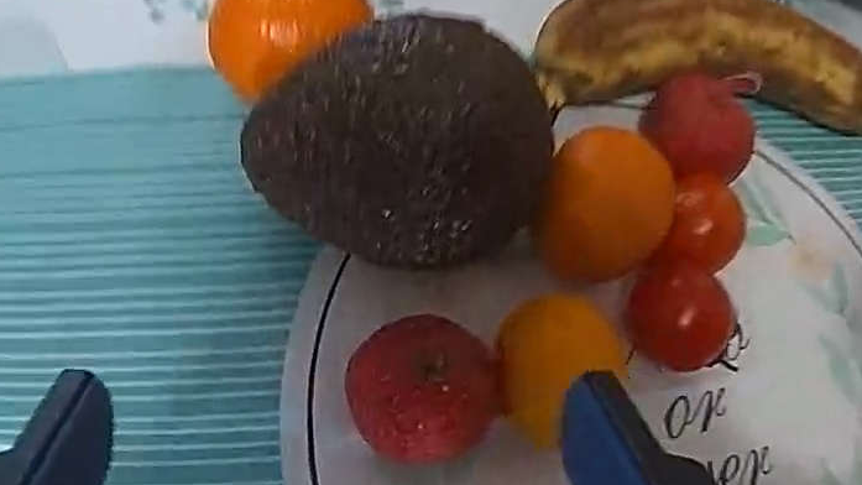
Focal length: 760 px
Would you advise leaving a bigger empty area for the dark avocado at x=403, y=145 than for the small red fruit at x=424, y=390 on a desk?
Yes
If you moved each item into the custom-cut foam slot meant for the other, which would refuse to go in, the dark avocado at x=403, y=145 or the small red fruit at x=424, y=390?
The dark avocado
